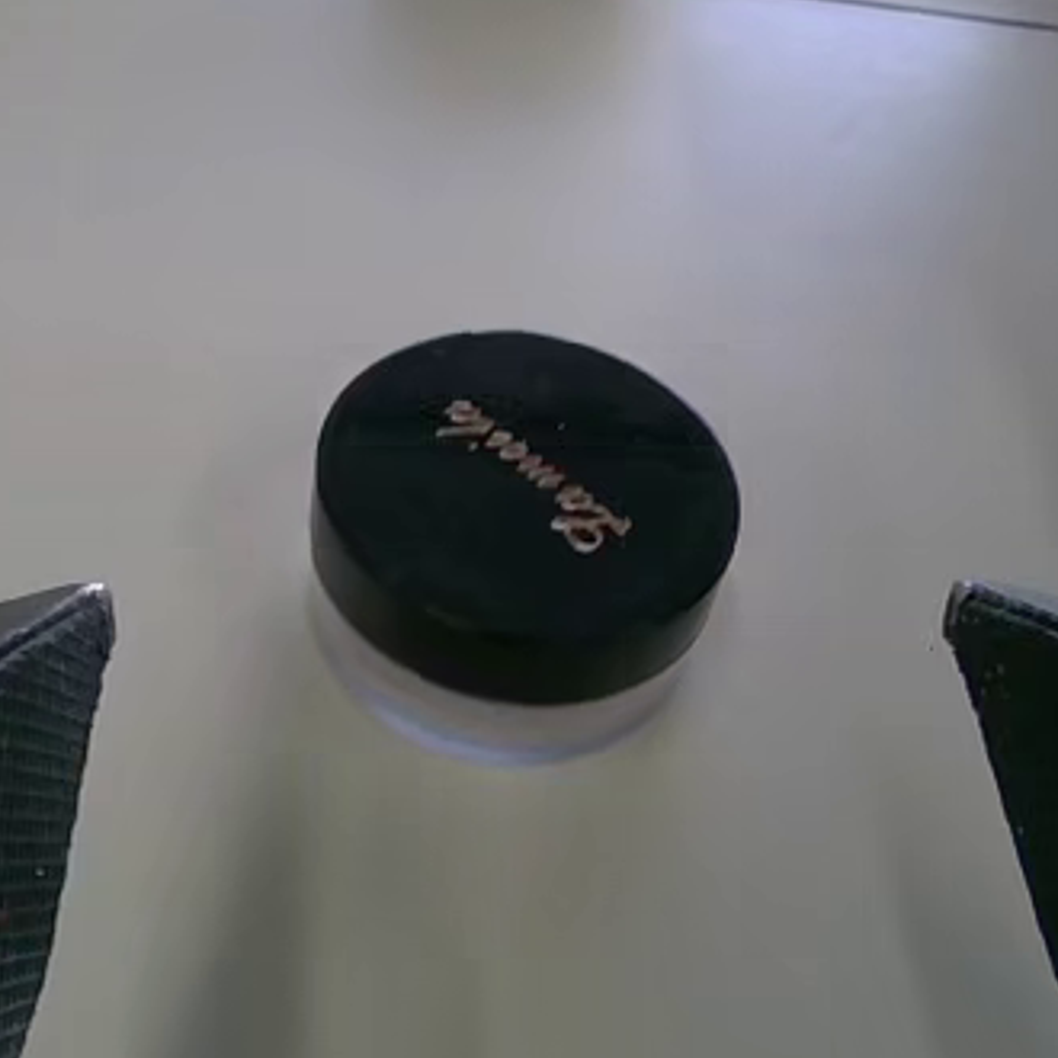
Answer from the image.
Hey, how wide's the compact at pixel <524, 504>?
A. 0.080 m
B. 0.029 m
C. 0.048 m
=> C
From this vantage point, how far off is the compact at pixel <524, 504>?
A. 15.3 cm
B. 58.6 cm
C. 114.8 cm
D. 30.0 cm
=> A
